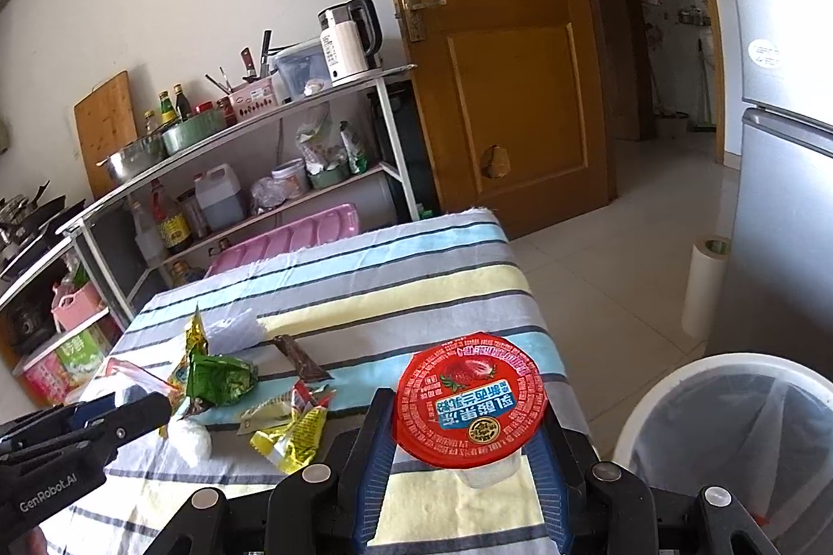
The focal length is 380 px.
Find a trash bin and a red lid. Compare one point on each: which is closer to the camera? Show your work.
Trash bin: pixel (755, 424), depth ≈ 26.7 cm
Red lid: pixel (471, 397), depth ≈ 10.8 cm
Depths: 10.8 < 26.7
Answer: red lid
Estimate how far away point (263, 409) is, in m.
0.247
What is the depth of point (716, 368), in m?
0.262
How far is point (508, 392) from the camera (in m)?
0.108
